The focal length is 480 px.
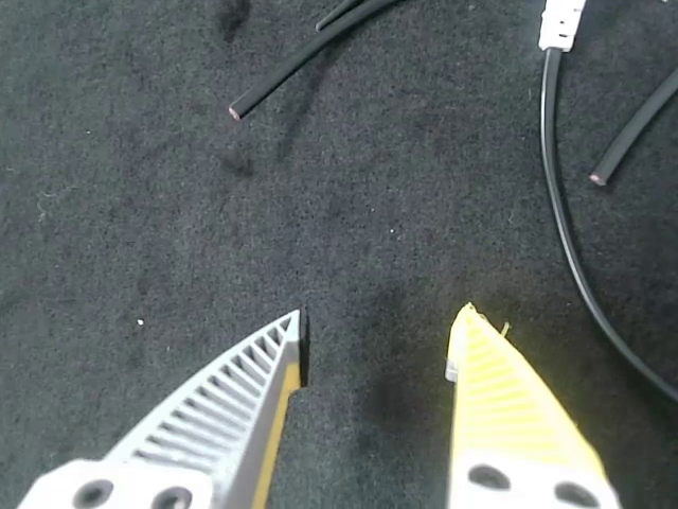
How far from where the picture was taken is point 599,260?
0.139 metres

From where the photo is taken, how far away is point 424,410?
14.2 cm

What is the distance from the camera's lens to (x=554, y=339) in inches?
5.41

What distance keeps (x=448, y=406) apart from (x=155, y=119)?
0.480ft

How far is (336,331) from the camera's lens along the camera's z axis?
0.152m

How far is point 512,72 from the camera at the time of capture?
0.156m

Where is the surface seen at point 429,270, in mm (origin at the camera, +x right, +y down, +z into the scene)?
(32, 7, 149)

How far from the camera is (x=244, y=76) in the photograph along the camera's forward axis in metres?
0.180

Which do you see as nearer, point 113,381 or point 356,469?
point 356,469

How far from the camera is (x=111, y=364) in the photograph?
16.9 centimetres

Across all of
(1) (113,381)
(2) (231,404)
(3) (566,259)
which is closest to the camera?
(2) (231,404)

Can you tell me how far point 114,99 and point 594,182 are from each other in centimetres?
17.5

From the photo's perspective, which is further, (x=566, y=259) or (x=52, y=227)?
(x=52, y=227)

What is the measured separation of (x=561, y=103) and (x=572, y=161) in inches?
0.77

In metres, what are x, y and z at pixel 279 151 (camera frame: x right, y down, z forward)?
(-0.017, -0.034, 0.170)

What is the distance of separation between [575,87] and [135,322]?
0.540ft

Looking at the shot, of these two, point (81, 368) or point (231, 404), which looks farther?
point (81, 368)

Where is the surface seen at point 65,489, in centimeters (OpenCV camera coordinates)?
(-3.8, 3.5, 7.0)

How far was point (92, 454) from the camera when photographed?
6.43 inches

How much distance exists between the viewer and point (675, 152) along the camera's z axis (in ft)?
0.460

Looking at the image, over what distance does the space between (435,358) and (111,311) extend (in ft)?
0.373

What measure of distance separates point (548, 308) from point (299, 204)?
0.084 meters

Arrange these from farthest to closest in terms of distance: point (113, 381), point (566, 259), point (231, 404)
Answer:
1. point (113, 381)
2. point (566, 259)
3. point (231, 404)
